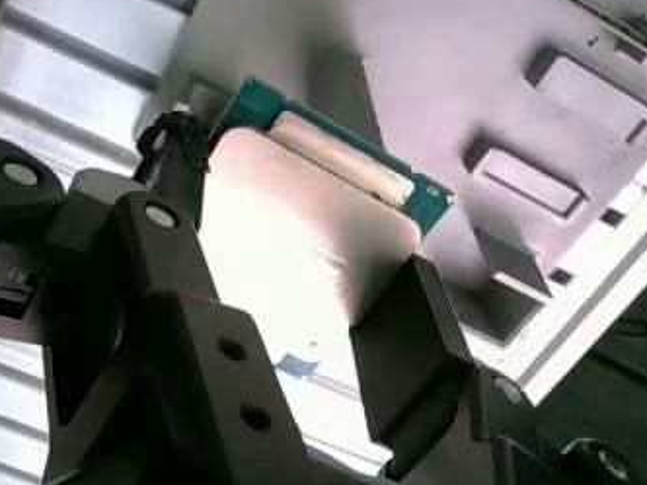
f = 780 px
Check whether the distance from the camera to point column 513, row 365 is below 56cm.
yes
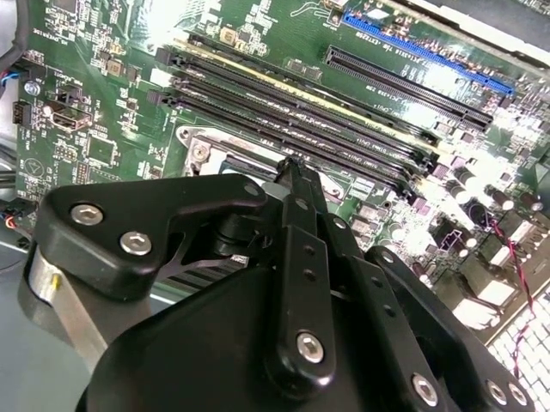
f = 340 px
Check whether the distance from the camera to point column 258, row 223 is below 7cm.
no
